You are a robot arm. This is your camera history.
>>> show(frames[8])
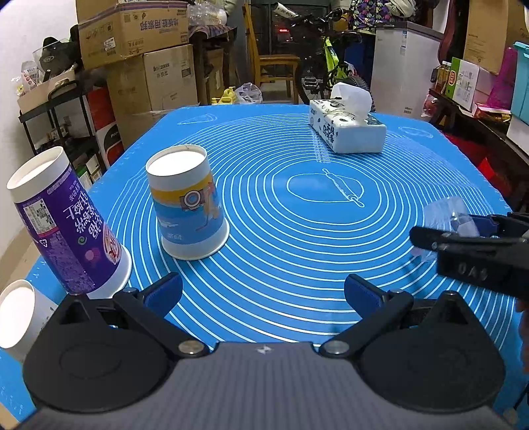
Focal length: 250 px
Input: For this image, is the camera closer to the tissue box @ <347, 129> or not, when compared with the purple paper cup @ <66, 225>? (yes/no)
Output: No
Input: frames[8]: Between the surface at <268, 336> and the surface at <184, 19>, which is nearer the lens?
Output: The surface at <268, 336>
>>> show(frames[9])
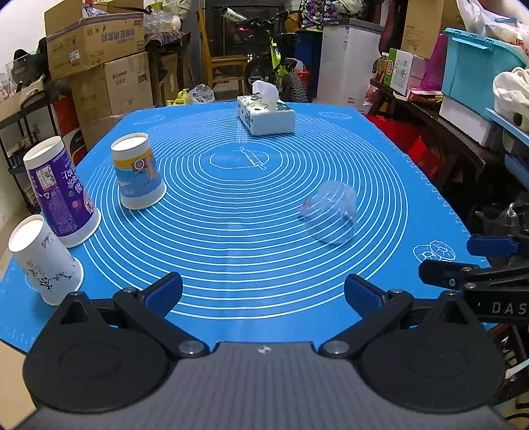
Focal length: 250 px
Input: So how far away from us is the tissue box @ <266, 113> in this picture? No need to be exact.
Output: 44 cm
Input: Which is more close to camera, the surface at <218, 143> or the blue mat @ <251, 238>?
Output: The blue mat @ <251, 238>
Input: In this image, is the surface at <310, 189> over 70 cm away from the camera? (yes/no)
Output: No
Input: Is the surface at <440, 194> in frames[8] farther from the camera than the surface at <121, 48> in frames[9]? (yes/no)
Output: No
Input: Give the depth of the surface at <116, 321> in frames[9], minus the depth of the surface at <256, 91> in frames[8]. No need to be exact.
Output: -161 cm
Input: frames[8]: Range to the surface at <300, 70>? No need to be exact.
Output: 148 cm
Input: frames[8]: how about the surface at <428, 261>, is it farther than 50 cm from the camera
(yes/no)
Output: No
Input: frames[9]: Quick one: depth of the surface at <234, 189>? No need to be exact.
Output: 33 cm
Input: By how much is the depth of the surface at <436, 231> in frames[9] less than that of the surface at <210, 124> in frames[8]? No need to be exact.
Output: 18 cm
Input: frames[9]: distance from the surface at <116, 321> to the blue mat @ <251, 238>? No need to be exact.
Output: 19 cm
